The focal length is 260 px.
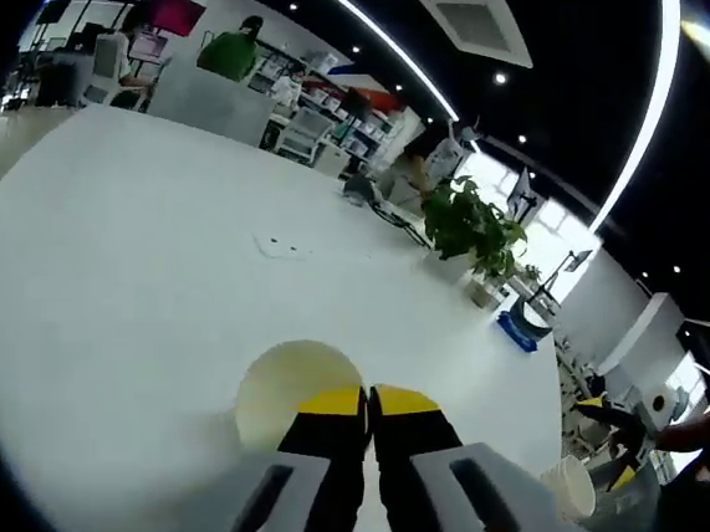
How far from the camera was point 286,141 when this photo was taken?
2.518m

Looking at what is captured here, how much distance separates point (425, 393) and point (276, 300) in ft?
0.718

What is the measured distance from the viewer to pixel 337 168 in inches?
122.14

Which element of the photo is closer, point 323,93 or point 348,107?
point 348,107

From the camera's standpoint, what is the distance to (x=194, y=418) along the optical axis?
13.7cm

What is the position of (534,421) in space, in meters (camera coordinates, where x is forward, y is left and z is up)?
(0.356, -0.343, -0.307)

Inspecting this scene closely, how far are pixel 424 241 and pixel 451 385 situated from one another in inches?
29.67

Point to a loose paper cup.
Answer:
(295, 387)

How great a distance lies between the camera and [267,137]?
2.579 meters

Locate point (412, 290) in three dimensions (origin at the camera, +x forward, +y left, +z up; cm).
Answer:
(56.1, -12.4, -5.3)

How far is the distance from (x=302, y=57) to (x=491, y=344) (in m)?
5.426

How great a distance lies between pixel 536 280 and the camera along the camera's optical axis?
354.9cm

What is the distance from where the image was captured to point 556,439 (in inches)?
13.12

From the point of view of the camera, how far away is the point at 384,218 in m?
0.989

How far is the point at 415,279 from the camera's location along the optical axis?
2.077 ft

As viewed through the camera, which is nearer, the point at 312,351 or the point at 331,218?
the point at 312,351

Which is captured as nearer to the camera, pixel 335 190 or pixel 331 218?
pixel 331 218

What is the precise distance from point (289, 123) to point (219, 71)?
106.7 cm
